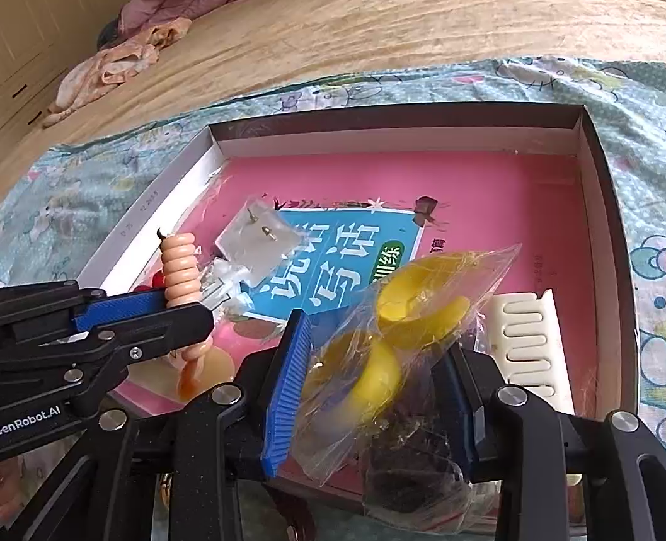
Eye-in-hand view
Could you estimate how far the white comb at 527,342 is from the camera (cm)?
The camera is 11.7cm from the white comb at 527,342.
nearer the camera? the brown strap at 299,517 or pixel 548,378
Pixel 548,378, it seems.
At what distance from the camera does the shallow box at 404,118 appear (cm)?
Estimated at 24.6cm.
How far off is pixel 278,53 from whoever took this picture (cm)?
Depth: 51.0cm.
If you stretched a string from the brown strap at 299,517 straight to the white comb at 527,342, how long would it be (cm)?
Looks like 11.3cm.
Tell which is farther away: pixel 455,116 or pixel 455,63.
I'd go with pixel 455,63.
